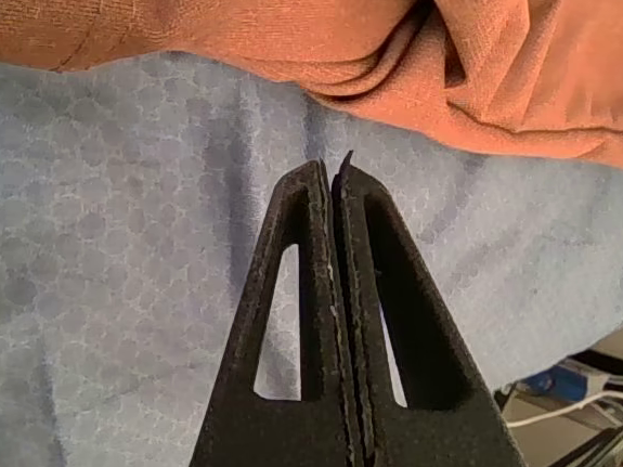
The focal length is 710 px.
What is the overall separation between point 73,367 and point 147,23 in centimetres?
8.8

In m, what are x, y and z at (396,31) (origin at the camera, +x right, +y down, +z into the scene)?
(0.023, -0.056, 0.199)

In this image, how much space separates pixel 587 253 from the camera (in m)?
0.398

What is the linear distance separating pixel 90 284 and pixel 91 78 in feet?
0.162

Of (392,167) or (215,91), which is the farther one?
(392,167)

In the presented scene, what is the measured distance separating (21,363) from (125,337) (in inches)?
1.14

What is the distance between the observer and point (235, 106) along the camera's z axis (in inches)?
7.51

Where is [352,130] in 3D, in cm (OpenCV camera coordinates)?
(1.3, -3.3, 23.1)

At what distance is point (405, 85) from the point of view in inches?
7.98

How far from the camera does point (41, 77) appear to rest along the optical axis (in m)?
0.149

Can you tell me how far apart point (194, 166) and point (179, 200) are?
1.0 cm

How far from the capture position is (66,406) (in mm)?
173

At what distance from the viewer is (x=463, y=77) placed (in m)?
0.208

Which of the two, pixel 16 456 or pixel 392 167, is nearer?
pixel 16 456

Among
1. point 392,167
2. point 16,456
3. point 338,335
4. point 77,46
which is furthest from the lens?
point 392,167

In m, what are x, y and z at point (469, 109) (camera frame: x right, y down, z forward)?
(0.051, -0.040, 0.235)

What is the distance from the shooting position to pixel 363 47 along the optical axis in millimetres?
189

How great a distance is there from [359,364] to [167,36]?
8.3cm

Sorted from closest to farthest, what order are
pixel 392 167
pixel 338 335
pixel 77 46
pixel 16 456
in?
pixel 338 335, pixel 77 46, pixel 16 456, pixel 392 167

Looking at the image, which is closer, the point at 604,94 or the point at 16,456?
the point at 16,456

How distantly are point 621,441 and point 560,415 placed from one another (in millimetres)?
963

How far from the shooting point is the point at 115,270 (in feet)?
0.573

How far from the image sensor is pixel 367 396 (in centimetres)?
8.5
